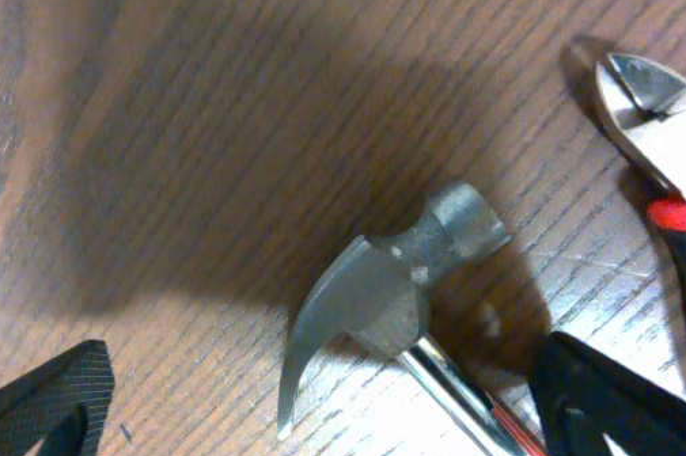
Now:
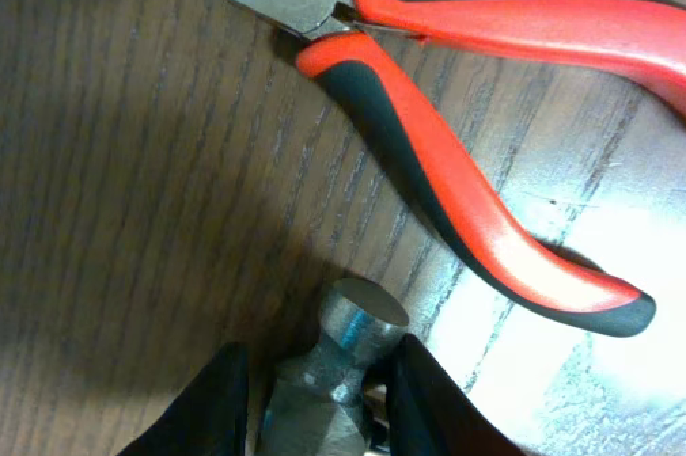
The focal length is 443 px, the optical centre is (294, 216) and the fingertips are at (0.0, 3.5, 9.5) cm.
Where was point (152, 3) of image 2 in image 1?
[526, 109]
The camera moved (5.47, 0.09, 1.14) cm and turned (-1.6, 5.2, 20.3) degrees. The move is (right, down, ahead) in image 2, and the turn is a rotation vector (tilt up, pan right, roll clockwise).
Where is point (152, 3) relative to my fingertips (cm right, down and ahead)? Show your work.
In image 1: (526, 109)
Lens distortion: small
Corrected for the turn = (526, 109) rotated by (1.6, -5.2, -20.3) degrees = (428, 35)
Parallax in x = 428 - 152 = 276 px
Pixels from centre = 428 - 294 = 134 px
Depth = (focal length · move right - pixels from centre · move ahead) / parallax = (443 · 5.47 - 134 · 1.14) / 276 = (2423.21 - 152.76) / 276 = 2270.45 / 276 = 8.2 cm
Right of the camera = (x - centre x) · depth / focal length = (152 - 294) · 8.2 / 443 = -2.6 cm
Down from the camera = (y - centre y) · depth / focal length = (3 - 216) · 8.2 / 443 = -3.9 cm
From the fingertips = (right, down, depth) - fingertips = (-2.6, -3.9, 8.2) - (0.0, 3.5, 9.5) = (-2.6, -7.4, -1.3) cm
Is that point where the fingertips would close? no
